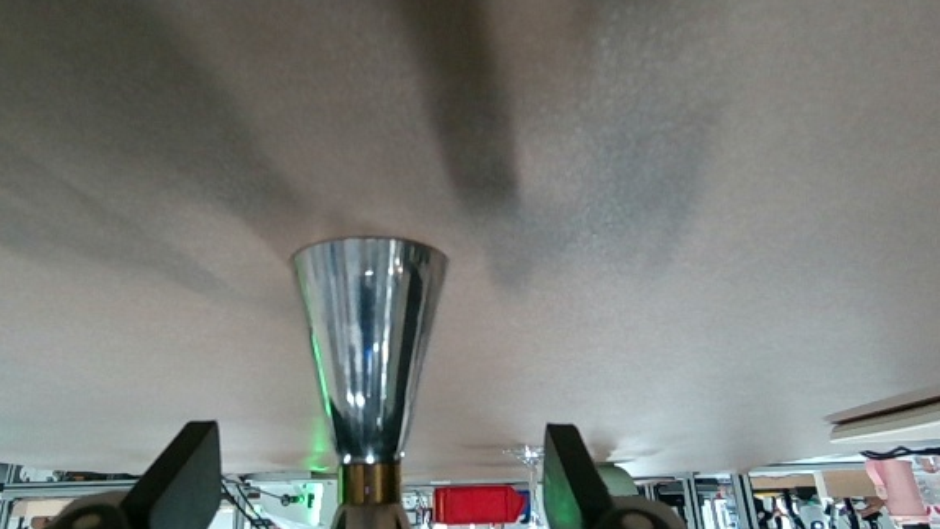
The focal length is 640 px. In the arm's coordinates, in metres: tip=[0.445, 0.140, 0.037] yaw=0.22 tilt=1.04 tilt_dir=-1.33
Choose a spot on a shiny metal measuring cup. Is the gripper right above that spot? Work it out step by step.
Shiny metal measuring cup: pixel (369, 344)
Where the gripper would land: (378, 294)
Error right in the picture ≈ 0.000 m
Error up in the picture ≈ 0.027 m (measured in the arm's xy plane; from this camera angle, the point appears below the landing spot)
Picture right, in the arm's axes = (cos(yaw), sin(yaw)) = (cos(0.22), sin(0.22)) = (0.976, 0.218)
Picture up, in the arm's axes = (-sin(yaw), cos(yaw)) = (-0.218, 0.976)
Move = error right · picture right + error up · picture up = 0.000 · (0.976, 0.218) + 0.027 · (-0.218, 0.976) = (-0.006, 0.026) m
New position = tip + move = (0.445, 0.140) + (-0.006, 0.026) = (0.439, 0.166) m
Distance to move = √((-0.006)² + 0.026²) = 0.027 m
Lined up (within 0.02 m)? 0.027 ≥ 0.02, so no
